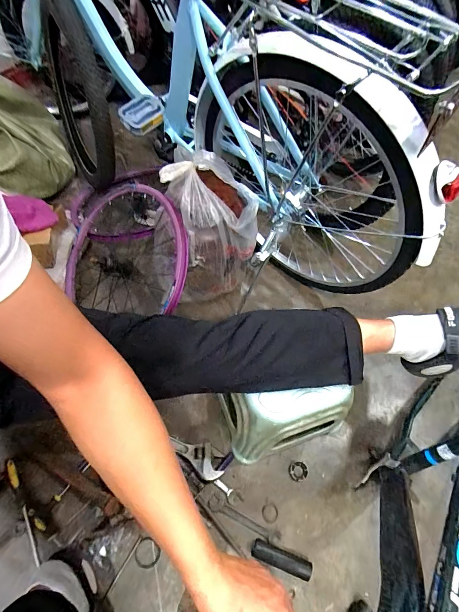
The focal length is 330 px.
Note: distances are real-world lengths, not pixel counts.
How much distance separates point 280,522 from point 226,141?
0.88 m

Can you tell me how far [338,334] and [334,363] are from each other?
0.187 ft

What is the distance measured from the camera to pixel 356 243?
72.4cm

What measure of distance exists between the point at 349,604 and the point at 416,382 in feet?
1.65

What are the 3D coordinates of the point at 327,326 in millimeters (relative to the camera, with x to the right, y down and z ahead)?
(173, 36, 578)

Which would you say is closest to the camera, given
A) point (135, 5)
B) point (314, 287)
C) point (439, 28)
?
point (439, 28)

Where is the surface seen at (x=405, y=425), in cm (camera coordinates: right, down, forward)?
(43.5, 29.4, 80.4)

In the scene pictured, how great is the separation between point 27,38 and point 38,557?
1394 millimetres

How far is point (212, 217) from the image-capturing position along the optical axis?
688 millimetres

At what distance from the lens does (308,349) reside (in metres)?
0.59

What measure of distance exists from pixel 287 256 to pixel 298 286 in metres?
0.11

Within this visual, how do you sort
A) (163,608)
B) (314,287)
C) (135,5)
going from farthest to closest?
(135,5), (314,287), (163,608)

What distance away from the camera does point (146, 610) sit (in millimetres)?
609

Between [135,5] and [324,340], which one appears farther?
[135,5]

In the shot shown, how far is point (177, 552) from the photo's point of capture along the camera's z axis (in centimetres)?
32.4

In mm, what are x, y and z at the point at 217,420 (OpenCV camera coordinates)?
(-30, 278, 787)

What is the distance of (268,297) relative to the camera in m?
0.99

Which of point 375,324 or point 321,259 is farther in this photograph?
point 321,259

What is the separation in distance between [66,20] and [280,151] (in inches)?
22.20

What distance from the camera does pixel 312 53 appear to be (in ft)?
1.49

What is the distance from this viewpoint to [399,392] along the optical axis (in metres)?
0.84

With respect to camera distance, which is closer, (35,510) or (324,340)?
(324,340)

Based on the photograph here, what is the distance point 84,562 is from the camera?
61.6 cm
